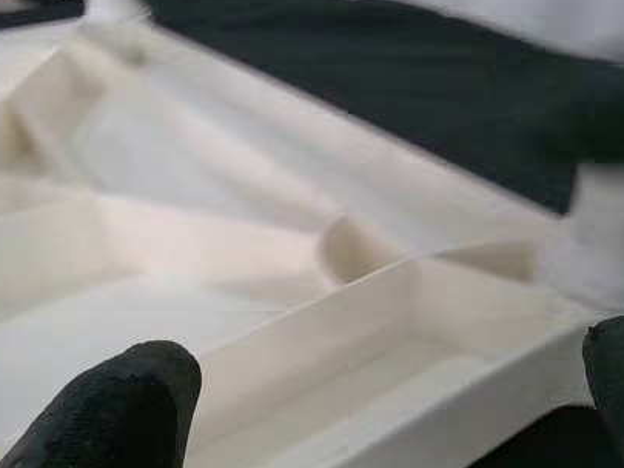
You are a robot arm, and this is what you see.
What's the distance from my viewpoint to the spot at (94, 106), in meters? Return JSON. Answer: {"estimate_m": 0.375}
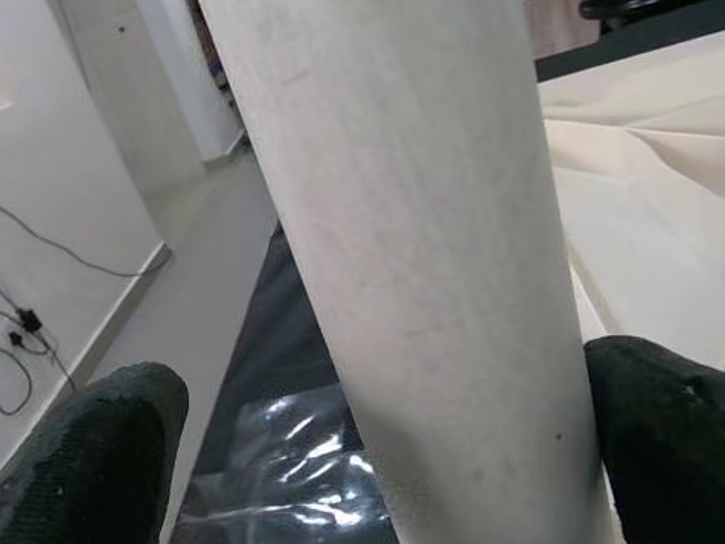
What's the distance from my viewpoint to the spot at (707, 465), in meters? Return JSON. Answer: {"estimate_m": 0.069}
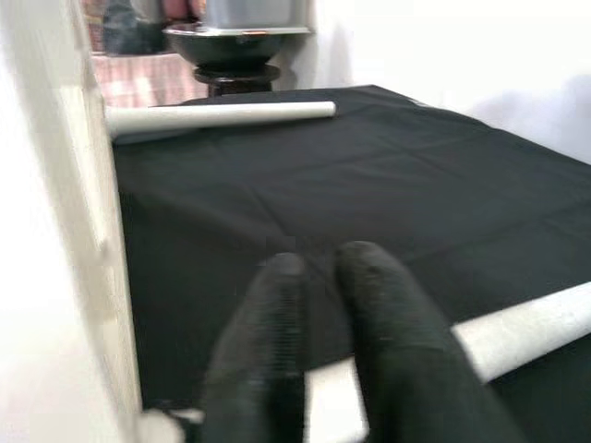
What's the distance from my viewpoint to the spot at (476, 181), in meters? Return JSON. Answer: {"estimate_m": 0.450}
